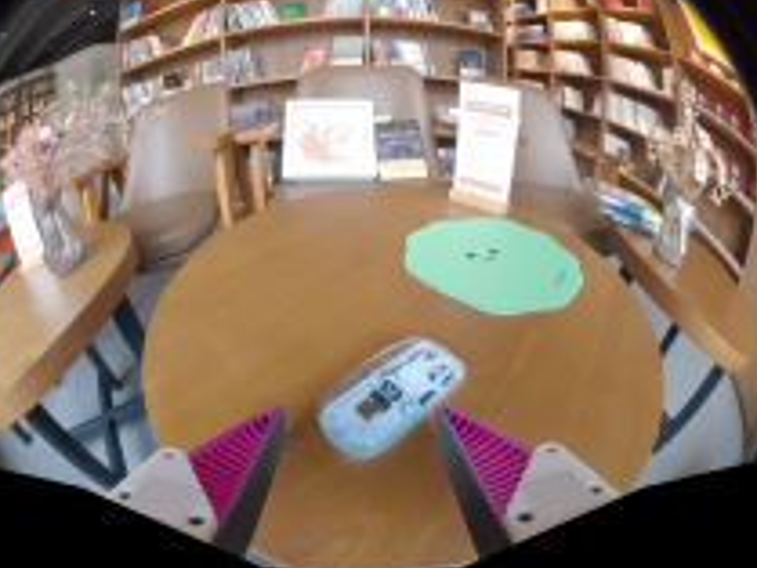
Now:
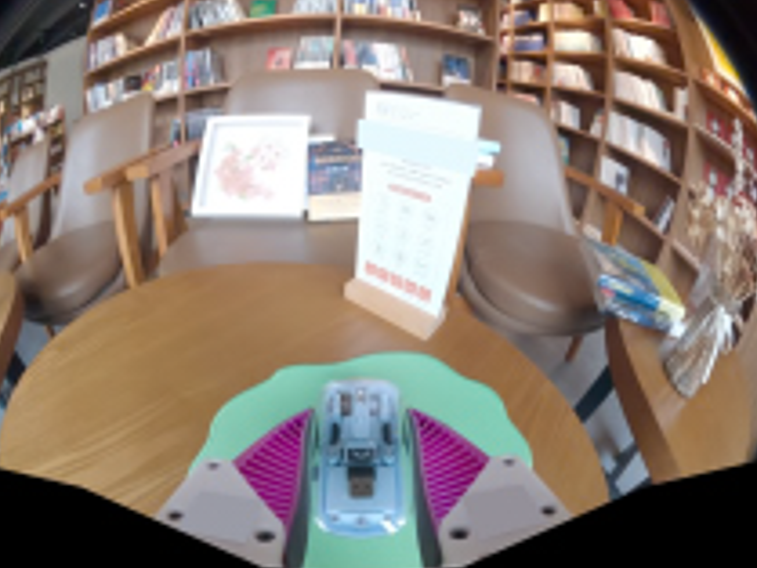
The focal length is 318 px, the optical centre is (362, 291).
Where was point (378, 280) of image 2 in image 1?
[469, 186]
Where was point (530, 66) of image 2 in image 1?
[534, 55]
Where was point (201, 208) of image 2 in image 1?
[289, 171]
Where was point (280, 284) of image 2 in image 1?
[404, 194]
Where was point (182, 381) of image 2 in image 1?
[371, 230]
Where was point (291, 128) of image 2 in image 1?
[358, 110]
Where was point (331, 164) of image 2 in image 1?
[393, 138]
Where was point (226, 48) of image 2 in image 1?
[261, 48]
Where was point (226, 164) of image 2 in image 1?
[306, 138]
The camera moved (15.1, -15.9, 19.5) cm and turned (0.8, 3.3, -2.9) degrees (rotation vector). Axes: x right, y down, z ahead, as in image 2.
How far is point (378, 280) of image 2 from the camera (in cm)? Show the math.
Match in image 1: (469, 186)
Lens distortion: too large to triangulate
Estimated depth ≈ 33.8 cm
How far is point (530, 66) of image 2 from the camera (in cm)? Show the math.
Match in image 1: (534, 55)
Lens distortion: too large to triangulate
Estimated depth ≈ 223.7 cm
